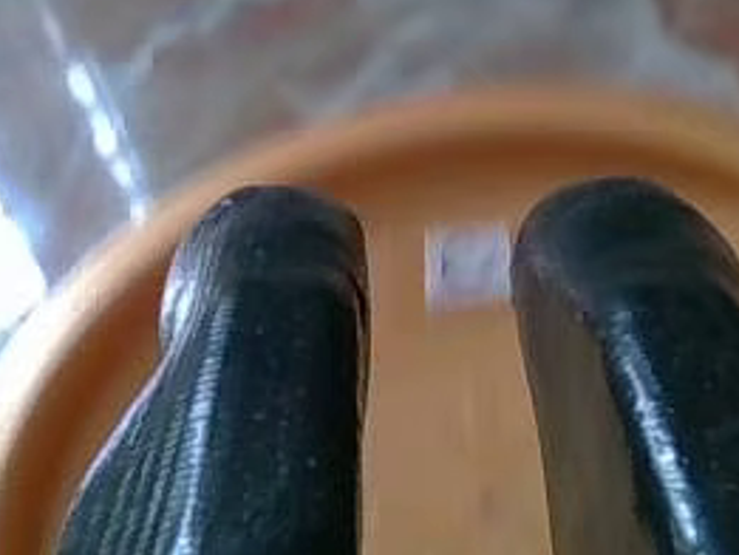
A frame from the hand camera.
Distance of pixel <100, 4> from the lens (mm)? Approx. 312 mm.
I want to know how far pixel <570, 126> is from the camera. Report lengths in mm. Approx. 156 mm.
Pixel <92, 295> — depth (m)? Approx. 0.15 m.
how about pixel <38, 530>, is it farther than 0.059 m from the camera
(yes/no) Yes.
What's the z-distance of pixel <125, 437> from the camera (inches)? Approx. 3 in.
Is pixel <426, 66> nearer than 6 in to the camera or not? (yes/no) No.
